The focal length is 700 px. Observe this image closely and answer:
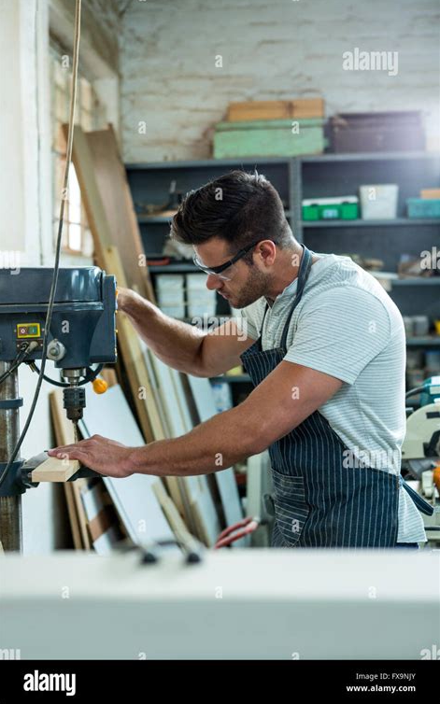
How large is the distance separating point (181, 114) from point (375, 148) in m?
1.32

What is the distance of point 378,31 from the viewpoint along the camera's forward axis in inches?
181

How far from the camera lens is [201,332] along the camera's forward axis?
2.06 meters

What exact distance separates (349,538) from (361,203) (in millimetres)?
3269

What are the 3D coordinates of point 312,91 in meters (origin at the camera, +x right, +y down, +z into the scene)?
(0.61, -1.74, 4.63)

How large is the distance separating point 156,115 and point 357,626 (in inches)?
184

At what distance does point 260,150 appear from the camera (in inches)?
168

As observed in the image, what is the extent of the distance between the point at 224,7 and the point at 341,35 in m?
0.80

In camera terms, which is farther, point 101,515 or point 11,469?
point 101,515

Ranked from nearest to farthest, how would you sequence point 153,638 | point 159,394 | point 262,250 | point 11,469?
point 153,638, point 11,469, point 262,250, point 159,394

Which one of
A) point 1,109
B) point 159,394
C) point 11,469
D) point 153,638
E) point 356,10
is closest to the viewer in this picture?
point 153,638

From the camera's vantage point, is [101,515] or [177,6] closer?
[101,515]

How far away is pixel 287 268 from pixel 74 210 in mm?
2492

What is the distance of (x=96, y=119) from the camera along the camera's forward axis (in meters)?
4.51

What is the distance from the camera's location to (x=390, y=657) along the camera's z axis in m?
0.40

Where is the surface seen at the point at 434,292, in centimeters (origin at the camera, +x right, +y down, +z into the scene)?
(144, -40, 466)

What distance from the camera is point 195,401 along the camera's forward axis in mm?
4094

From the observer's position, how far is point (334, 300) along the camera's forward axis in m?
1.45

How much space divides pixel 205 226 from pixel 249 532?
2.30m

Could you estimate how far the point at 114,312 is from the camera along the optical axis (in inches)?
54.3

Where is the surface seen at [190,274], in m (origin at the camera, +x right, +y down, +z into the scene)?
(-0.19, -0.49, 4.36)

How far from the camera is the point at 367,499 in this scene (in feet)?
4.97

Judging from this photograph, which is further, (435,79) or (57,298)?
(435,79)
